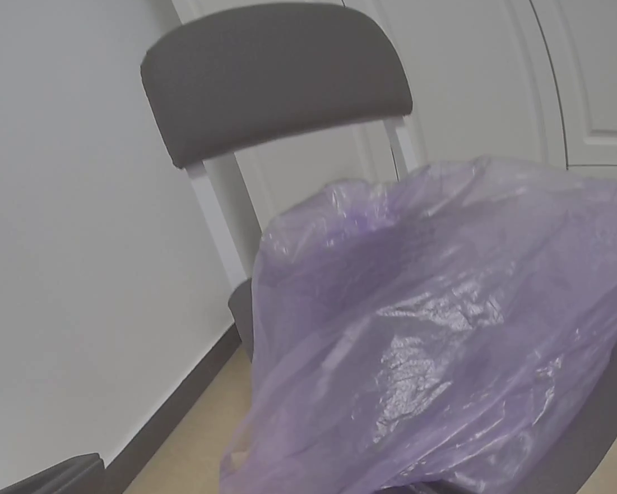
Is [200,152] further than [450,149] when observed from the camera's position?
No

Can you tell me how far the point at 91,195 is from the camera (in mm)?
577

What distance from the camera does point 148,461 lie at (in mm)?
533

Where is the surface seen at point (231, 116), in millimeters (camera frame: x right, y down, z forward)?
(-89, -166, 353)

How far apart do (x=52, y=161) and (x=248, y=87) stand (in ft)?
1.637

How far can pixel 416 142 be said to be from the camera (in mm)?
667

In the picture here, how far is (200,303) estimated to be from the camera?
2.807ft

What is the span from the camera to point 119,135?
2.241 feet

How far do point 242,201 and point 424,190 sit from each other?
0.684m

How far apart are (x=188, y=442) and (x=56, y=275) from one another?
0.536 m

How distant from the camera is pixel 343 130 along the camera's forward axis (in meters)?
0.700

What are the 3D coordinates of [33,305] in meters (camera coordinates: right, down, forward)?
(-0.531, 0.087, 0.397)

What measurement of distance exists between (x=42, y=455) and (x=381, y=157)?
99.7 centimetres

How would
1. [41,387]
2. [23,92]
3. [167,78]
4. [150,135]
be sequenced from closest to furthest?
[167,78]
[41,387]
[23,92]
[150,135]

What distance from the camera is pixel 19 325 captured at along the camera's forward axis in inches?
14.20

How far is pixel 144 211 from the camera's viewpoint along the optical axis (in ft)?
2.370

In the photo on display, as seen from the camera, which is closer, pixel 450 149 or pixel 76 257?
pixel 76 257

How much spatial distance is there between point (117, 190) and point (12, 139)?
0.290 m

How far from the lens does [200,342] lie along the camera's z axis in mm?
819

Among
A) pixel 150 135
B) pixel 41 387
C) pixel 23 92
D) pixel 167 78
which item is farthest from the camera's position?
pixel 150 135

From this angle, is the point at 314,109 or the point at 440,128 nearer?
the point at 314,109

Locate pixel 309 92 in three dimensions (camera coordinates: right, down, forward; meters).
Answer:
(0.008, -0.210, 0.393)

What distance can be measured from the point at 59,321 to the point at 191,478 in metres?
0.475
